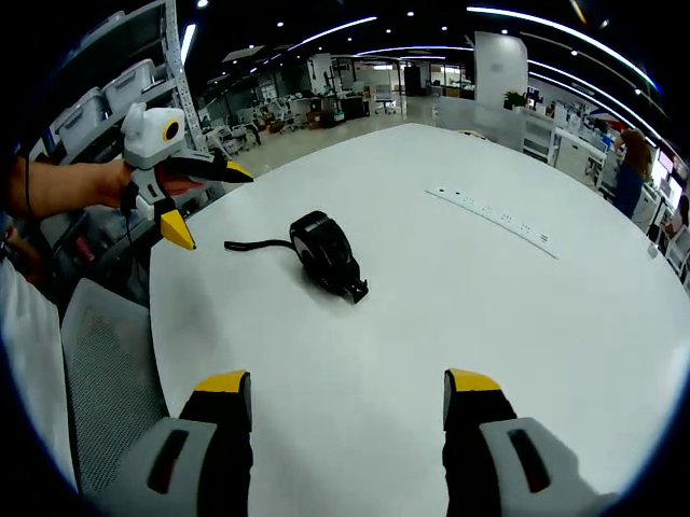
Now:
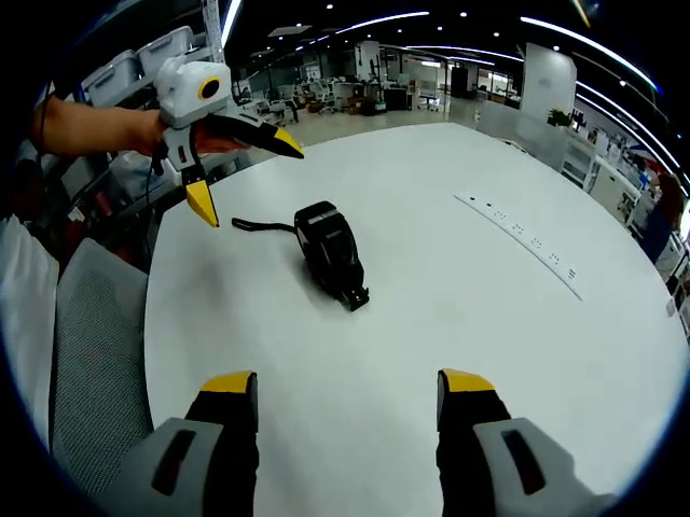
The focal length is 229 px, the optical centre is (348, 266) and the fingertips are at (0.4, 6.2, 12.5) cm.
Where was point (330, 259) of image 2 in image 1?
[330, 259]
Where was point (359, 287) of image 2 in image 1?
[357, 280]
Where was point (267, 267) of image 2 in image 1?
[268, 280]
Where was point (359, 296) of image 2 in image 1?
[360, 288]
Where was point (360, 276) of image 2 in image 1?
[357, 271]
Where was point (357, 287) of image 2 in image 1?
[356, 281]
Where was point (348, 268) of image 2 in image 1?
[346, 266]
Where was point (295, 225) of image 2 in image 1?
[292, 236]
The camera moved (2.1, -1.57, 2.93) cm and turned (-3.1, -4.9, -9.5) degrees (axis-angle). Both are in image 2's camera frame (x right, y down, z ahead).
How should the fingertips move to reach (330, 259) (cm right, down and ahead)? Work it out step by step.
Same point in image 1: (330, 259)
Lens distortion: small
With the camera's turn undone = (330, 259) rotated by (3.1, 4.9, 9.5) degrees = (352, 245)
Shift in x = 352 - 330 = 22 px
Pixels from centre = 352 - 348 = 4 px
Depth = (focal length · move right - pixels from centre · move ahead) / shift = (229 · 2.1 - 4 · 2.93) / 22 = (480.9 - 11.72) / 22 = 469.18 / 22 = 21.3 cm
Right of the camera = (x - centre x) · depth / focal length = (330 - 348) · 21.3 / 229 = -1.7 cm
Down from the camera = (y - centre y) · depth / focal length = (259 - 266) · 21.3 / 229 = -0.7 cm
From the fingertips = (right, down, depth) - fingertips = (-1.7, -0.7, 21.3) - (0.4, 6.2, 12.5) = (-2.1, -6.9, 8.8) cm
Between the fingers? no
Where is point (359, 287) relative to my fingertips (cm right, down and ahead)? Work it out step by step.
Same point in image 1: (357, 280)
Lens distortion: small
With the camera's turn undone = (357, 280) rotated by (3.1, 4.9, 9.5) degrees = (375, 271)
Shift in x = 375 - 359 = 16 px
Pixels from centre = 375 - 348 = 27 px
Depth = (focal length · move right - pixels from centre · move ahead) / shift = (229 · 2.1 - 27 · 2.93) / 16 = (480.9 - 79.11) / 16 = 401.79 / 16 = 25.1 cm
Right of the camera = (x - centre x) · depth / focal length = (359 - 348) · 25.1 / 229 = 1.2 cm
Down from the camera = (y - centre y) · depth / focal length = (287 - 266) · 25.1 / 229 = 2.3 cm
From the fingertips = (right, down, depth) - fingertips = (1.2, 2.3, 25.1) - (0.4, 6.2, 12.5) = (0.8, -3.9, 12.6) cm
Between the fingers? no
